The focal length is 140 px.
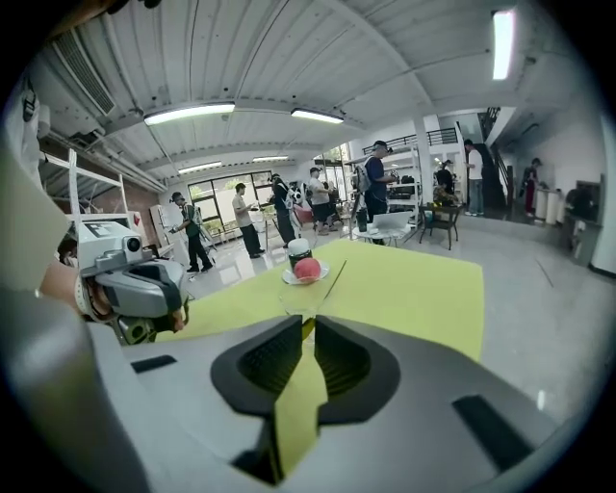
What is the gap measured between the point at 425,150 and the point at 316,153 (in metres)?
3.160

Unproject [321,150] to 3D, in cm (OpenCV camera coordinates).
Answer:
(43.7, -288.3, 405.5)

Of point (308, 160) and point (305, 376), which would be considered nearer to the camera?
point (305, 376)

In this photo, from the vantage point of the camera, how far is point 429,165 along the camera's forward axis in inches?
88.62

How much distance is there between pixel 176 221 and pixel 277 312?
201.20 inches

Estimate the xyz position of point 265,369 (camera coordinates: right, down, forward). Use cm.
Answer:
(-2.3, 6.7, 6.2)

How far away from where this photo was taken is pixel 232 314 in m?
0.324

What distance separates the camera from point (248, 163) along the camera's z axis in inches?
164.04

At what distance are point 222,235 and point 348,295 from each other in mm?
4970

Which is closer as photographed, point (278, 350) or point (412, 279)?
point (278, 350)

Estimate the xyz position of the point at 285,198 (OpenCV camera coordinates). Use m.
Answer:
(-0.430, -0.858, 2.698)

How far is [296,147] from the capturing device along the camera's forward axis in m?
3.766

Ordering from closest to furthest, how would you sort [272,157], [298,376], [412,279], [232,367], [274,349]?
[232,367]
[274,349]
[298,376]
[412,279]
[272,157]

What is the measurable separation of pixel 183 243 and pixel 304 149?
171.73 inches

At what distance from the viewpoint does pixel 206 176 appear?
3.743 metres

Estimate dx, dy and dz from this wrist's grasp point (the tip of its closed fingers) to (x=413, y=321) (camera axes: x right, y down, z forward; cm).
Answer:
(20.4, 9.2, 11.2)

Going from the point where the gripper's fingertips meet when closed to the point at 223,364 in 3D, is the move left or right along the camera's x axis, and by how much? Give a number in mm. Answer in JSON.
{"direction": "left", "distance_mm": 25}

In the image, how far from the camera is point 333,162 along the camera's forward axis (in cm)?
457.4

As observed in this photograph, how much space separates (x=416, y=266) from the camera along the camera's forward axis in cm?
36.8

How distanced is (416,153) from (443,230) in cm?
169.6

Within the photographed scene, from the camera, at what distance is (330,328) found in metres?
0.083

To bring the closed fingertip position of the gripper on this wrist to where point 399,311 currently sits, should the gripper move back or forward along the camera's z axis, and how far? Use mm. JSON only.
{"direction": "forward", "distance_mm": 143}

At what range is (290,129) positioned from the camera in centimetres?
285.6

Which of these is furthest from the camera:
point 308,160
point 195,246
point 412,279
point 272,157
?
point 308,160

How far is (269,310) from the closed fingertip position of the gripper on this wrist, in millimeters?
257

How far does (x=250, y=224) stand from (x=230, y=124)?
1.992 metres

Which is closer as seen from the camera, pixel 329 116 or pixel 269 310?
pixel 269 310
